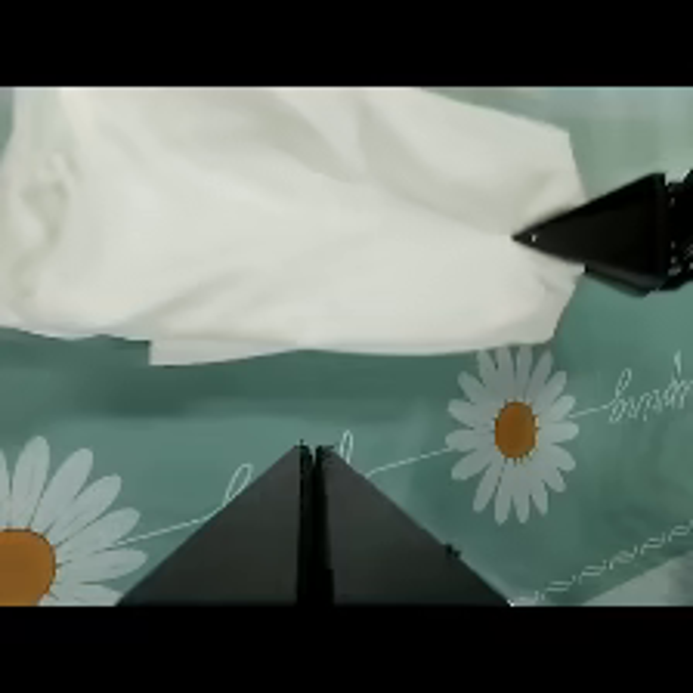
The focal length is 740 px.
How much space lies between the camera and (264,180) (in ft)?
1.28

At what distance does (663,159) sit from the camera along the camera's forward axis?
566 mm

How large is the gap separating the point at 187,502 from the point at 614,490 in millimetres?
316

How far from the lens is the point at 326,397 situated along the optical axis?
406mm

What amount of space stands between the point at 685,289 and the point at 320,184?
0.33m

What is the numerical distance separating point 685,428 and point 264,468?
357 millimetres

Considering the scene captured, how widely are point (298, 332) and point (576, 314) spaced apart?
0.728ft

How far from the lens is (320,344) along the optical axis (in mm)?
403

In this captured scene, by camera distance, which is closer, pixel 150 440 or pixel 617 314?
pixel 150 440

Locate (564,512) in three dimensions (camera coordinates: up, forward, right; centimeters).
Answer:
(-10.3, 49.6, 16.1)

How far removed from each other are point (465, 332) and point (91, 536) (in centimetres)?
24.4

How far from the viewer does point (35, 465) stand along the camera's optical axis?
329mm

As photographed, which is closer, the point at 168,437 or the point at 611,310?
the point at 168,437

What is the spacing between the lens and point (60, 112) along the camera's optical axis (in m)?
0.34

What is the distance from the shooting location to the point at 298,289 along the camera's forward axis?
0.40 metres

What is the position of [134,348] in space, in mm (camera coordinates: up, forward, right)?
(5, 352, -89)

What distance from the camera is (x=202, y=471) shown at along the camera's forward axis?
0.37 meters

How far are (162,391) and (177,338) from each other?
2.7cm

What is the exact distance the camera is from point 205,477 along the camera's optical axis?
36.9 centimetres

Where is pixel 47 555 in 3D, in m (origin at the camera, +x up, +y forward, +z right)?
(-0.088, 0.330, -0.122)

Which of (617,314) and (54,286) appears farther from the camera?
(617,314)
